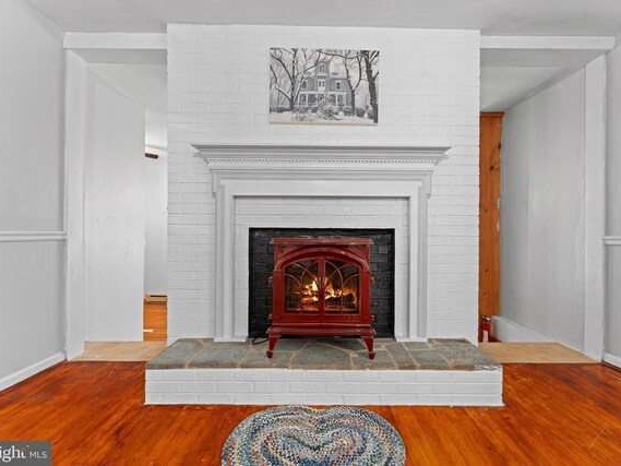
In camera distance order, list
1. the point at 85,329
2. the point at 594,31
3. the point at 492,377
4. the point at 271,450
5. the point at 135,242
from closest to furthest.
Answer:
the point at 271,450 < the point at 492,377 < the point at 594,31 < the point at 85,329 < the point at 135,242

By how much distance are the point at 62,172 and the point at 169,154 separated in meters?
0.83

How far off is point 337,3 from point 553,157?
7.63 ft

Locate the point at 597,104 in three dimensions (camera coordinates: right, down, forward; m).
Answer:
(2.22, -1.00, 2.87)

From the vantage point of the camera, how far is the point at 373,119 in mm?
2742

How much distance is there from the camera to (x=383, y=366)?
2174 millimetres

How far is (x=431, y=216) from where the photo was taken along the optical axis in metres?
2.75

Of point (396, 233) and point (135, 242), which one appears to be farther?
point (135, 242)

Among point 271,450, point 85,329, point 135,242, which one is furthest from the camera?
point 135,242

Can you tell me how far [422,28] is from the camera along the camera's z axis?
2.72 meters

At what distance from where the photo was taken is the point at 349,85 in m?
2.75

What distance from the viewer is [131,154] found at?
395cm

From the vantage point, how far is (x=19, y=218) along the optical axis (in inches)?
97.5

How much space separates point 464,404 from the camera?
6.97 ft

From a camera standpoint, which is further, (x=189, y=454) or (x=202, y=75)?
(x=202, y=75)

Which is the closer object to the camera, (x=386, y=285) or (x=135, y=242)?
(x=386, y=285)

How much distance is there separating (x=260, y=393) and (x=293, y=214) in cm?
121

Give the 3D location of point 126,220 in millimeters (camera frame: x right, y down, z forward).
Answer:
(-1845, -120, 3912)

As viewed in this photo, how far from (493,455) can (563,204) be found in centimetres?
241

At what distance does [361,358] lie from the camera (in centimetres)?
227

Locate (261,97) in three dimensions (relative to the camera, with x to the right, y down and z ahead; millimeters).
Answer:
(-348, -970, 2756)

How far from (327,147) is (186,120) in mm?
1053

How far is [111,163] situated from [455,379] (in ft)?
11.2
